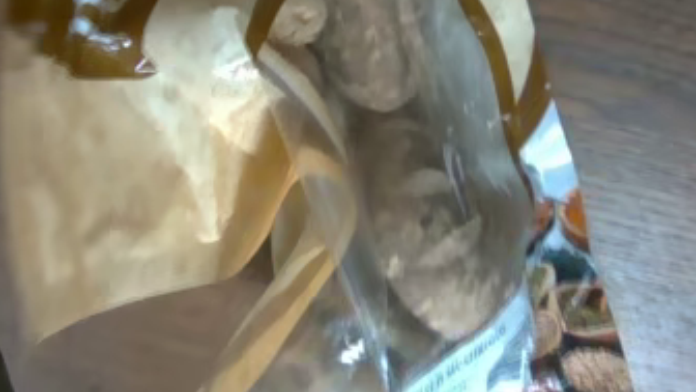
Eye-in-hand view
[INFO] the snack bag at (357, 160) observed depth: 13.3 cm
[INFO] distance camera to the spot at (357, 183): 13.3 cm
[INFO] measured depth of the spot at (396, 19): 13.7 cm
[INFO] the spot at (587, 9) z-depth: 15.9 cm
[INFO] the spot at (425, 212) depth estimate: 14.1 cm
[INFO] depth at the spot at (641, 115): 16.9 cm
